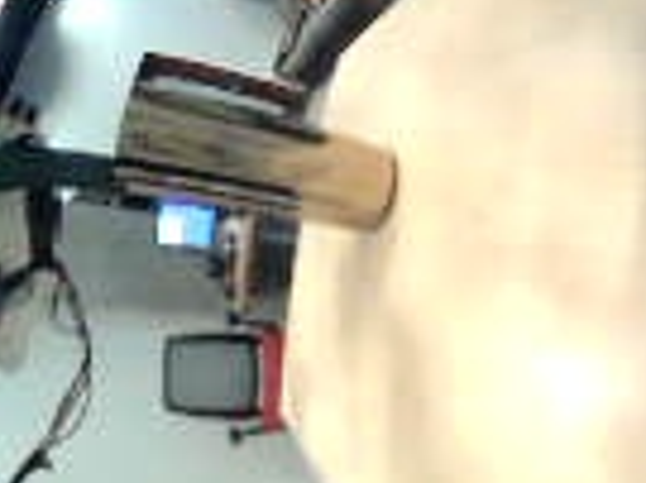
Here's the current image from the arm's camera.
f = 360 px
How far off is the spot at pixel column 380, row 164 from whoever took this picture? Roughly is fine.
That's 0.4 m.

Which has the larger distance to the camera, the spot at pixel column 509, row 45 or the spot at pixel column 241, row 447?
It's the spot at pixel column 241, row 447.

Is the spot at pixel column 208, row 413 less than 0.9 m away from where the picture was taken? (yes/no)
No

Give the depth of the spot at pixel column 294, row 475 relative to the camera. Roughly is fine.
The camera is 1.9 m from the spot at pixel column 294, row 475.

How far off is the spot at pixel column 198, row 351 from whoever took this picture? Roughly is fine.
About 2.0 m from the camera.

